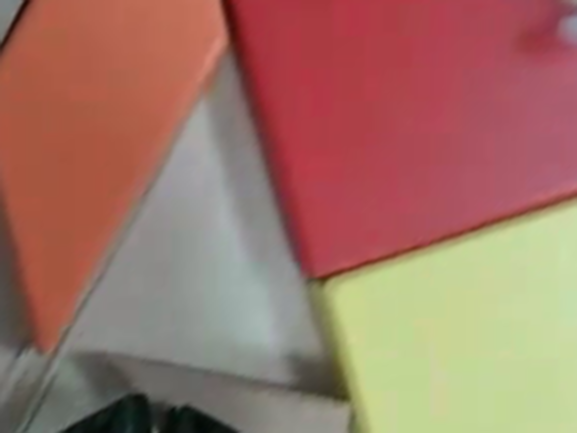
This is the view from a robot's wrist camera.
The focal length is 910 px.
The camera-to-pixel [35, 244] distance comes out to 115 mm.
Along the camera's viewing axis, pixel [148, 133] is 118 mm out.
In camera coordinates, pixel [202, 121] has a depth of 121 mm.
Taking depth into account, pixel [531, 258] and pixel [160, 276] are 51 mm apart.
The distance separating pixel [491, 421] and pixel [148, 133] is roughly 61 mm.
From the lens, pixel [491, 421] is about 128 mm away.
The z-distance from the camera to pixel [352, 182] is 123 mm.
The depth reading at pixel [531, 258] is 128 mm.
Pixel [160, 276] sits 122 mm from the camera.
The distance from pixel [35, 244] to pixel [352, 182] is 43 mm.
